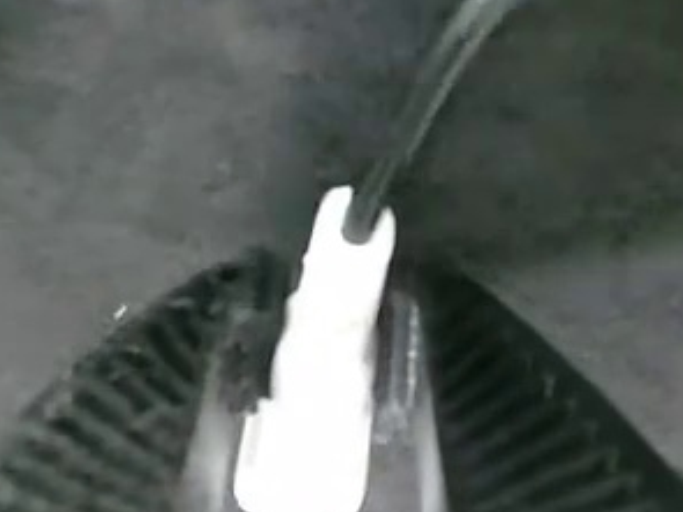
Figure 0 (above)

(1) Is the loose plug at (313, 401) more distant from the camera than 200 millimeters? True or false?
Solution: False.
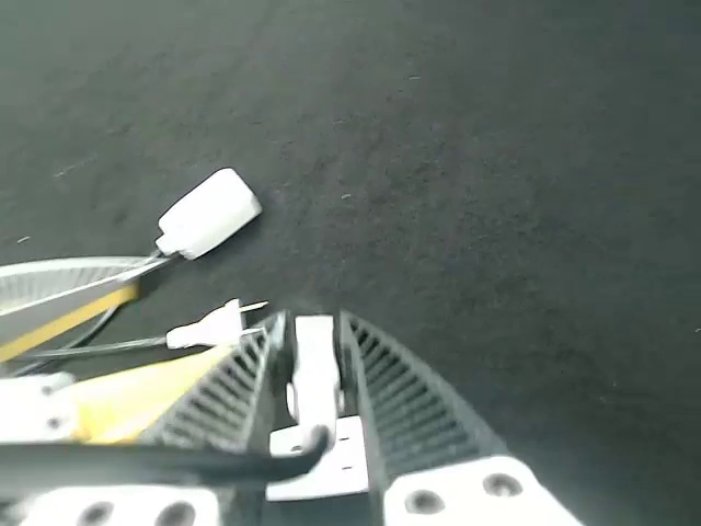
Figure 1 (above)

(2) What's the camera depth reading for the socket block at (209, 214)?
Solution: Roughly 289 millimeters.
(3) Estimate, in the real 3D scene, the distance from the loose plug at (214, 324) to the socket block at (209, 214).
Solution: Roughly 65 millimeters.
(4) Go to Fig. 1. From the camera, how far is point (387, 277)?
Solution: Roughly 271 millimeters.
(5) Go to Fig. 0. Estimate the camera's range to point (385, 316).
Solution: Roughly 126 millimeters.
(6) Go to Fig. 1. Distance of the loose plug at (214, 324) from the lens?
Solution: Roughly 268 millimeters.
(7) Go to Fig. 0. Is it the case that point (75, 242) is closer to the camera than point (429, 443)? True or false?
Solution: False.
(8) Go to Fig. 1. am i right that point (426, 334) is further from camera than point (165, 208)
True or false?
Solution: False.
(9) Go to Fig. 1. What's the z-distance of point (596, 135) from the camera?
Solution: Roughly 280 millimeters.
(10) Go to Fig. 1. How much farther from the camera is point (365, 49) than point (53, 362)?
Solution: Roughly 47 millimeters.
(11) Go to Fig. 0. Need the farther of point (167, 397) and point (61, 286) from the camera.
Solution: Point (61, 286).
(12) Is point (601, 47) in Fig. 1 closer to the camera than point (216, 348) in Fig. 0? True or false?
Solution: False.
